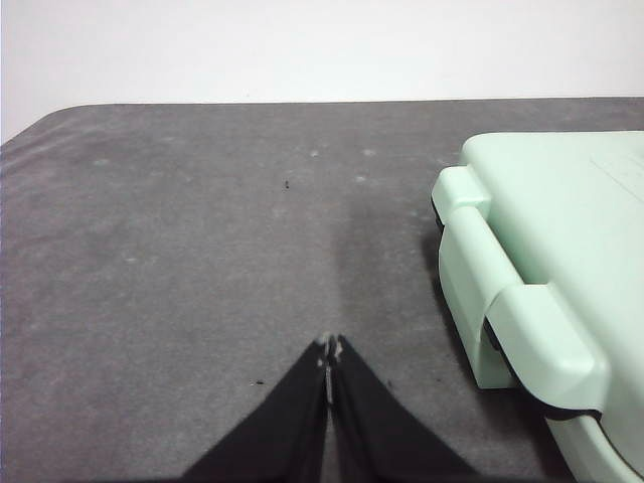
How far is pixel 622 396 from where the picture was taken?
6.07 inches

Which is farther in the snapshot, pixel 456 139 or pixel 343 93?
pixel 343 93

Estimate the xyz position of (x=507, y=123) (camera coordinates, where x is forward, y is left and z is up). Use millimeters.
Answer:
(602, -233, 156)

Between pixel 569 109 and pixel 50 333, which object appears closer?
pixel 50 333

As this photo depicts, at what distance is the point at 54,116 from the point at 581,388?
0.702m

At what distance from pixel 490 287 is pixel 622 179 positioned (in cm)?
12.4

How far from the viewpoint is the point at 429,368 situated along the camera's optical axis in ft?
0.849

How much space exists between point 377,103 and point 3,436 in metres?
0.595

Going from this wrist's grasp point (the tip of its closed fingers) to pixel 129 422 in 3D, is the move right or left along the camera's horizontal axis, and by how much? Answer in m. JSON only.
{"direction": "left", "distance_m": 0.101}

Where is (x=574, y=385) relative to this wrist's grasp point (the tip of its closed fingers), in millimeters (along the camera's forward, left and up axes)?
(40, -86, -21)

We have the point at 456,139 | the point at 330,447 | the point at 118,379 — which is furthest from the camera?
the point at 456,139

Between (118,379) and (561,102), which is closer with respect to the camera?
(118,379)

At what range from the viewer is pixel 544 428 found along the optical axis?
0.228 m

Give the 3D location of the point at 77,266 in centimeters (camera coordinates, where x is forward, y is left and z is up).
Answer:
(34.0, 18.6, -1.8)

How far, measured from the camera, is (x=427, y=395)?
24.4 cm

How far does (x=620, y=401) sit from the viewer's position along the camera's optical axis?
0.155 m

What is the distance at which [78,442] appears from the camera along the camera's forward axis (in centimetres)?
22.1

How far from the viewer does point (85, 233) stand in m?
0.377

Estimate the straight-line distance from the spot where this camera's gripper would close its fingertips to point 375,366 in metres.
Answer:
0.146

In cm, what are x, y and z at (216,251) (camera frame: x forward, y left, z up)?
(35.7, 8.8, -0.7)

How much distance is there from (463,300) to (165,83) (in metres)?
0.581

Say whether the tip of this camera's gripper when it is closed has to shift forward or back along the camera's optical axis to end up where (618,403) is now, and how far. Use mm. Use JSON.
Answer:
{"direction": "forward", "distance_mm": 33}

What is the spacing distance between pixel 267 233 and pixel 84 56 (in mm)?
465

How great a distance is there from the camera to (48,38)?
2.046 ft

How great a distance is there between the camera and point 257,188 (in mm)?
446

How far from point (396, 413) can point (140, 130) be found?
0.588m

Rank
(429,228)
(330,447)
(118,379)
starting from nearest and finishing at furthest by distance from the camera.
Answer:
(330,447) < (118,379) < (429,228)
